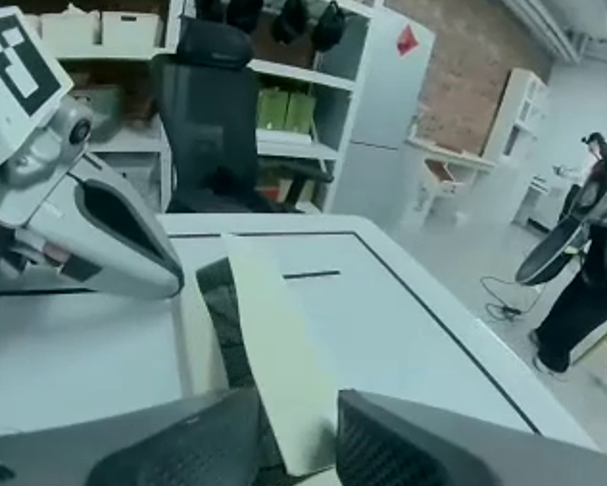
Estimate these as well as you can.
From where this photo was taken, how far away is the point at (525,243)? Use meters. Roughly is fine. 2.96
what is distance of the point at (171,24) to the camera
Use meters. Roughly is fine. 1.03
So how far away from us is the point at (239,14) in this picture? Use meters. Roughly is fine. 1.09
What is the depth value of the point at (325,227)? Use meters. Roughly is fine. 0.36
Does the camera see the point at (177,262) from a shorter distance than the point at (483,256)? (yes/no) yes
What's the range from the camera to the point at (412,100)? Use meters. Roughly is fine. 1.82
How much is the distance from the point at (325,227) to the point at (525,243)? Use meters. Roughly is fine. 3.68
